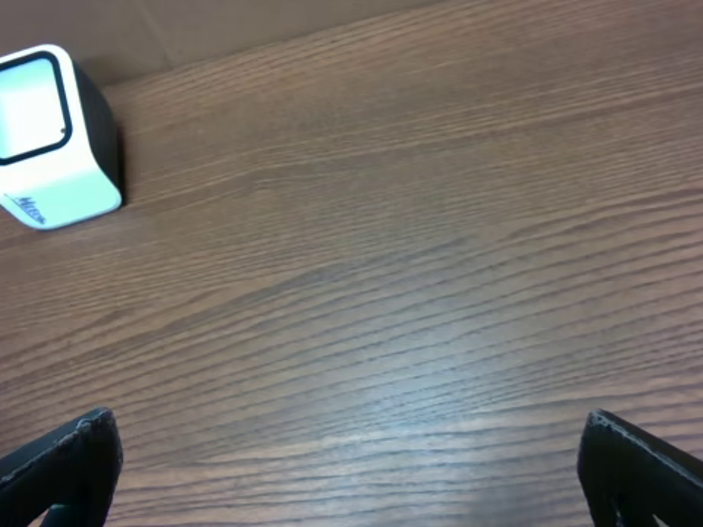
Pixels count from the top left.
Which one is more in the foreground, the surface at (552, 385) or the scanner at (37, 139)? surface at (552, 385)
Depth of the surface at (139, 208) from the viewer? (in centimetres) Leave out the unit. 40.9
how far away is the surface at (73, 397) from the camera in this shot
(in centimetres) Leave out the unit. 34.3
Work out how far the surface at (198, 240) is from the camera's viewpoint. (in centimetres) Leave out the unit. 38.5
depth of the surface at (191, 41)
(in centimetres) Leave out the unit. 45.9
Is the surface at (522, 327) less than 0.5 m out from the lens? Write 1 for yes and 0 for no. 1
